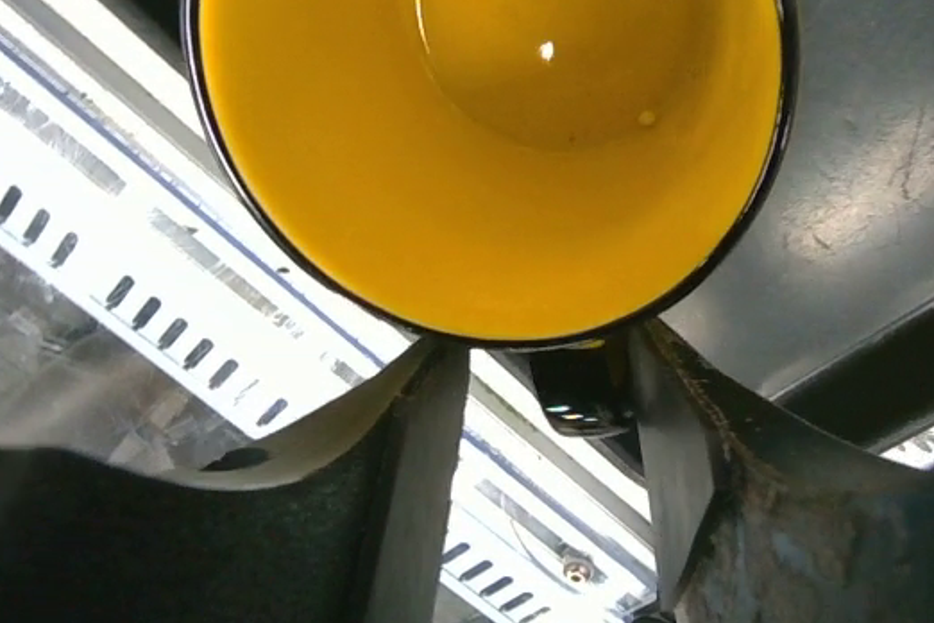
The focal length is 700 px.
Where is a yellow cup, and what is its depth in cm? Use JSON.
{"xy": [489, 34], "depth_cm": 16.1}
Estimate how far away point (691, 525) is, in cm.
8.1
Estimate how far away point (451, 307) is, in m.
0.124
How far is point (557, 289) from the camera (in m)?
0.126
